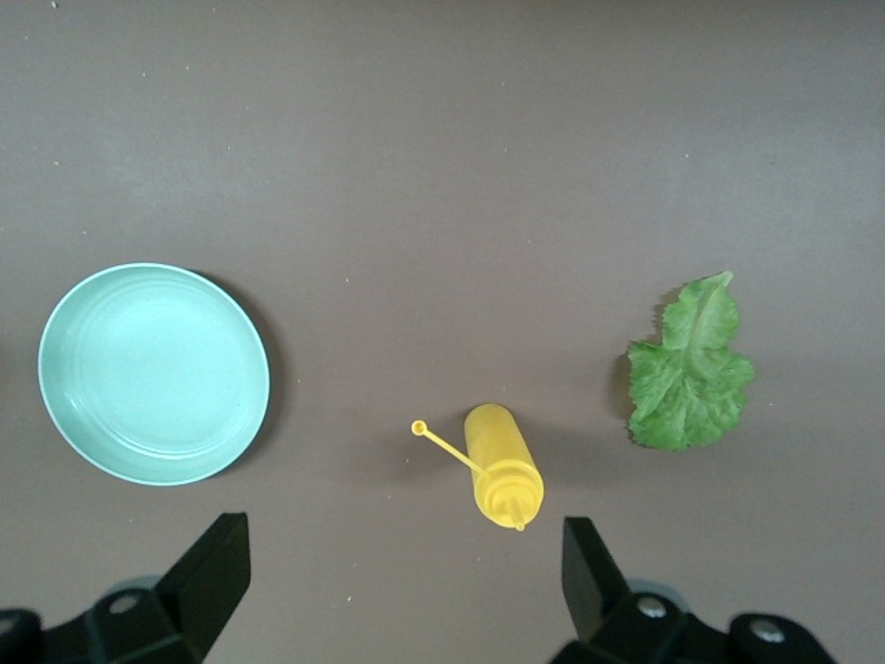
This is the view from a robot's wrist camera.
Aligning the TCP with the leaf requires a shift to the right.
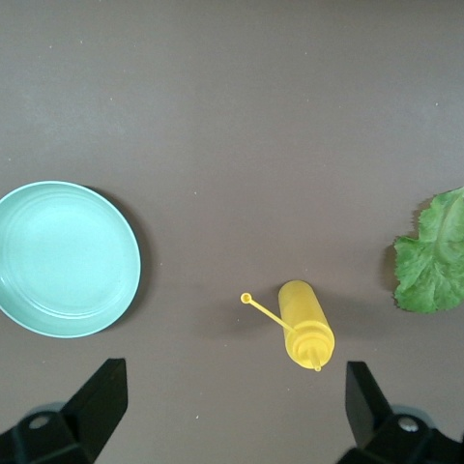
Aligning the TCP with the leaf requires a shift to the right.
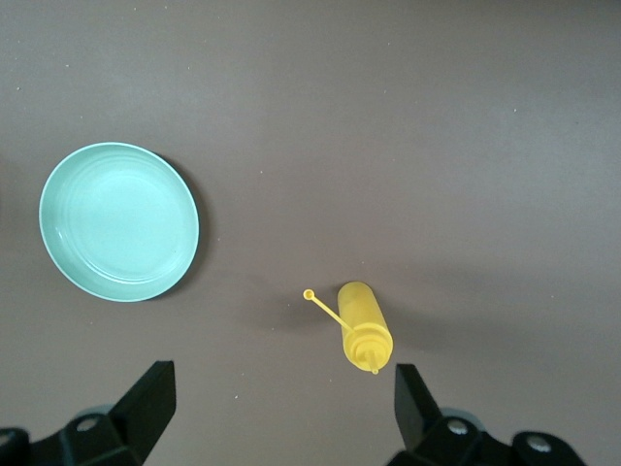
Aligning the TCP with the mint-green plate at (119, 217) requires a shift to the left.
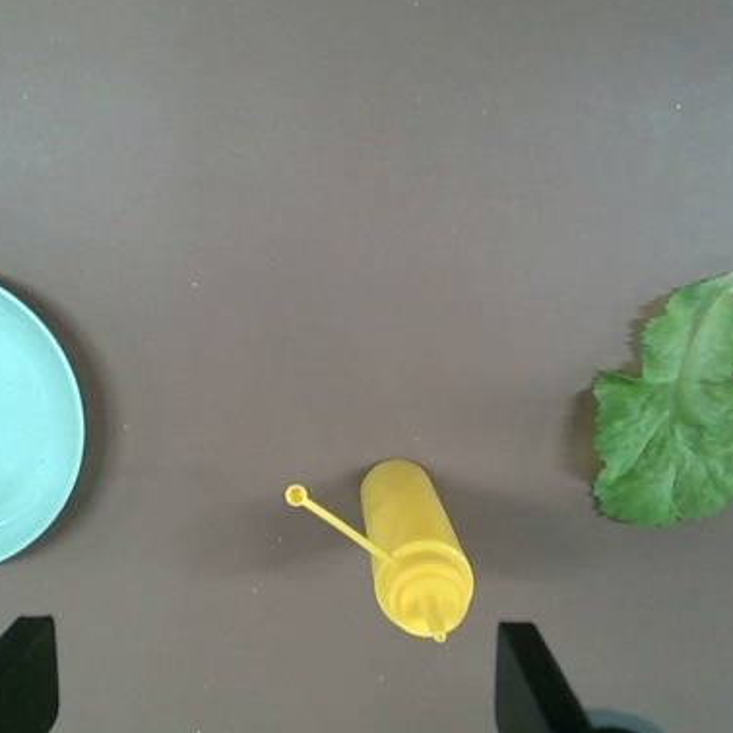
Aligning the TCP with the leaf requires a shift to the right.
